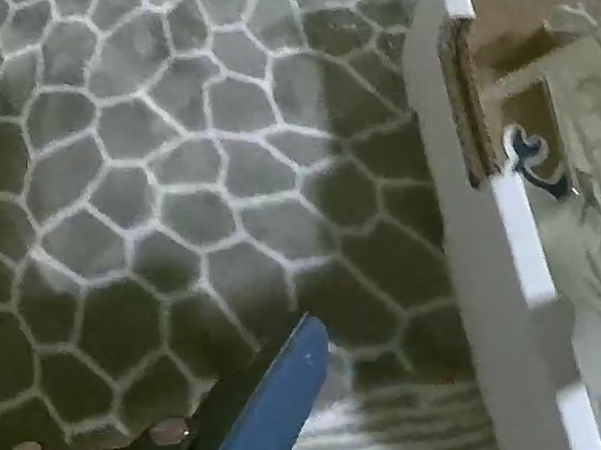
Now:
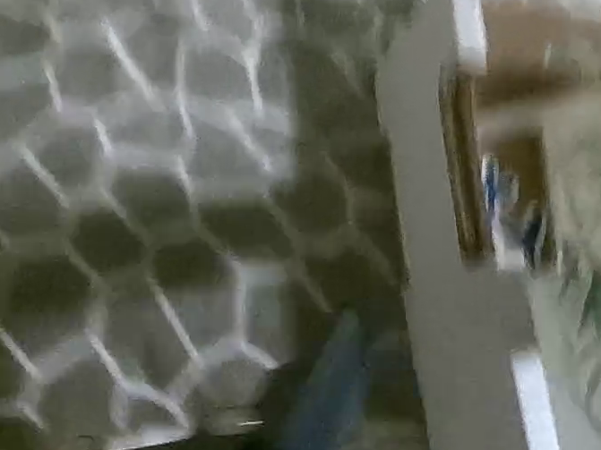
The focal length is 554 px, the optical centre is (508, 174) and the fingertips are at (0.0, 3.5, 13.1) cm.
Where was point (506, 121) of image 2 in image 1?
[514, 79]
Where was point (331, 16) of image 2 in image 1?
[333, 33]
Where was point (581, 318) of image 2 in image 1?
out of view
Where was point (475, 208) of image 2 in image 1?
[481, 148]
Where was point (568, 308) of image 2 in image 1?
[588, 232]
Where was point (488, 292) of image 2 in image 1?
[495, 226]
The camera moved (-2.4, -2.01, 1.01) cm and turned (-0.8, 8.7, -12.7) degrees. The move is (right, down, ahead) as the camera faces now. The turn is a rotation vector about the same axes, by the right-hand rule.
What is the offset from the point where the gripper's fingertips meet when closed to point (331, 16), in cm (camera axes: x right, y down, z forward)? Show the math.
Match in image 1: (333, 33)
Lens distortion: large, but it has little effect on this depth
Without the rotation = (333, 33) rotated by (0.8, -8.7, 12.7) degrees = (274, -31)
Parallax in x = 274 - 331 = -57 px
Pixels from centre = 274 - 508 = -234 px
Depth = (focal length * move right - pixels from centre * move ahead) / parallax = (554 * (-2.4) - (-234) * 1.01) / (-57) = (-1329.6 - (-236.34)) / (-57) = -1093.26 / (-57) = 19.2 cm
Right of the camera ~ -6.5 cm
Down from the camera ~ -5.8 cm
From the fingertips = (right, down, depth) - fingertips = (-6.5, -5.8, 19.2) - (0.0, 3.5, 13.1) = (-6.5, -9.3, 6.1) cm
Between the fingers? no
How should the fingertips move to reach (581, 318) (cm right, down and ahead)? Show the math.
Match in image 1: out of view, so can't triangulate
Depth by eye ~ 16.7 cm
Right of the camera ~ 2.3 cm
Down from the camera ~ 4.5 cm
From the fingertips = (right, down, depth) - fingertips = (2.3, 4.5, 16.7) - (0.0, 3.5, 13.1) = (2.3, 1.0, 3.6) cm
Between the fingers? no
